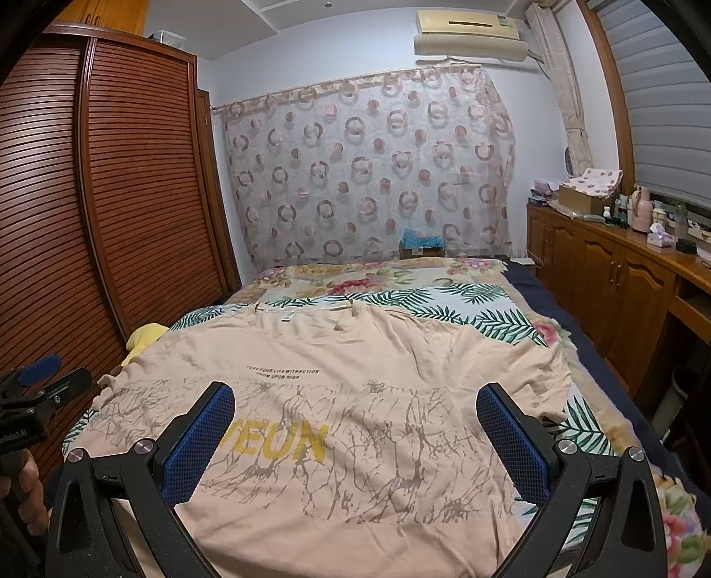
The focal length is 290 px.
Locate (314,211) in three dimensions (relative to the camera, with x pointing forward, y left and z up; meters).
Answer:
(2.223, 0.325, 0.618)

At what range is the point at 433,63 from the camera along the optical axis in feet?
5.415

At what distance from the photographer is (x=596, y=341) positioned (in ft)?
3.673

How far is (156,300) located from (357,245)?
161.0 centimetres

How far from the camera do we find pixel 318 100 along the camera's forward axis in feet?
6.139

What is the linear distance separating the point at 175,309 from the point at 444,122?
2.101m

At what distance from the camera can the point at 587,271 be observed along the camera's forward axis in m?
1.219

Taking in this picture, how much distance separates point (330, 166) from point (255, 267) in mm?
1107

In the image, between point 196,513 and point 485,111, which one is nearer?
point 196,513

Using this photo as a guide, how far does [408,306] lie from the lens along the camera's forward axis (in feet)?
1.592

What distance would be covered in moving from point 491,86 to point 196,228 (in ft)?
7.392

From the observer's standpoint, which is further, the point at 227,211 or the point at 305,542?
the point at 227,211

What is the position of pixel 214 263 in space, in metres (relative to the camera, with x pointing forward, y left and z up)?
(1.387, 0.742, 0.143)

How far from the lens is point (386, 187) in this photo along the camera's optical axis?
2091 millimetres

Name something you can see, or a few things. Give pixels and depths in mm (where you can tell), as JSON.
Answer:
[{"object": "bed", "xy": [451, 302], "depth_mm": 475}, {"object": "wooden cabinet", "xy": [619, 276]}]

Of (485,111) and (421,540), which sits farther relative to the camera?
(485,111)

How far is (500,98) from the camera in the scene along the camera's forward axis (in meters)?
1.649

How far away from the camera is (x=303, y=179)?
83.87 inches
